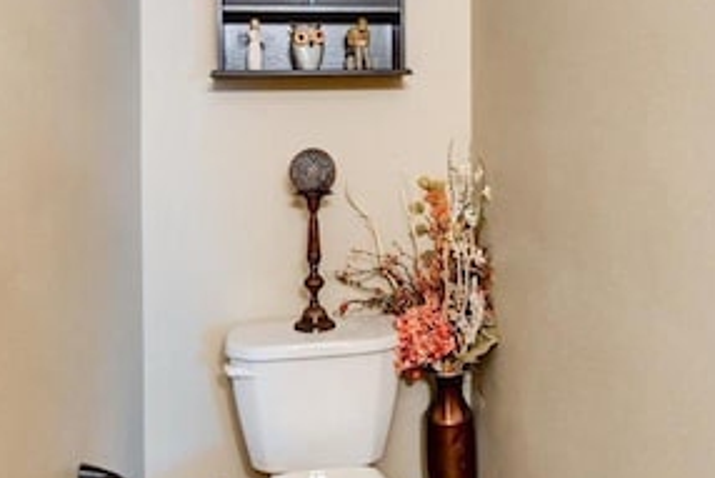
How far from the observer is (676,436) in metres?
1.00

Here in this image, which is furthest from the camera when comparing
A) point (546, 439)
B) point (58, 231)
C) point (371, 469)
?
point (371, 469)

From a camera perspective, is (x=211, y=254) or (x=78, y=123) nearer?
(x=78, y=123)

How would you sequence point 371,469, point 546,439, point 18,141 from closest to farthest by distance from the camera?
point 18,141 < point 546,439 < point 371,469

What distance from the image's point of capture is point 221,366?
2044 mm

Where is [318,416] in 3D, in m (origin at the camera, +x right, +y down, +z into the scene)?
(-0.10, 0.46, 1.81)

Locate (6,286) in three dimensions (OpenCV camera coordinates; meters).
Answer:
(-0.46, 0.07, 0.96)

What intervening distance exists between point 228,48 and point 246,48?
0.16ft

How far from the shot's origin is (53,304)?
46.0 inches

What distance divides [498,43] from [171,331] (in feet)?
3.89

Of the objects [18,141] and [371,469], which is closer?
[18,141]

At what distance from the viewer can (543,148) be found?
1.52 meters

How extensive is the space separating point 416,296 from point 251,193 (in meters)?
0.55

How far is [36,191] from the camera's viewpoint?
1107 millimetres

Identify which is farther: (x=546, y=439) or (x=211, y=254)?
(x=211, y=254)

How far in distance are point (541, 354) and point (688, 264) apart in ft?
2.00

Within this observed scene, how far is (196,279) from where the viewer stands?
203 centimetres

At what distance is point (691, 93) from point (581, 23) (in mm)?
422

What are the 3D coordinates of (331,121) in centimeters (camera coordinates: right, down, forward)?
(-7, -33, 207)

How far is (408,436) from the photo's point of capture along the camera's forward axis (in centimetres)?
211

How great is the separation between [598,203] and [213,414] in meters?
1.28

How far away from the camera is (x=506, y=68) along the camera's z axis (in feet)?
5.85

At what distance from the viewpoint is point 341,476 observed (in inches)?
68.8
